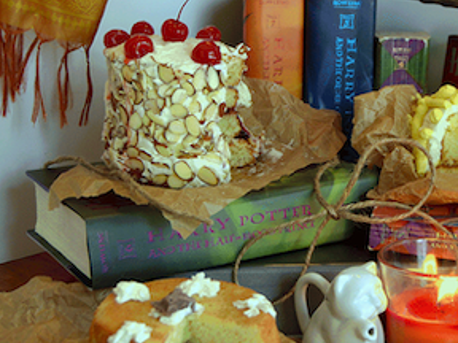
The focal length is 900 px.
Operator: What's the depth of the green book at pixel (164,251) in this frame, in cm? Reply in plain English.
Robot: The depth of the green book at pixel (164,251) is 59.7cm.
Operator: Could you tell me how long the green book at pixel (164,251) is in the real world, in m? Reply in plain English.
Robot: The actual length of the green book at pixel (164,251) is close to 0.231m.
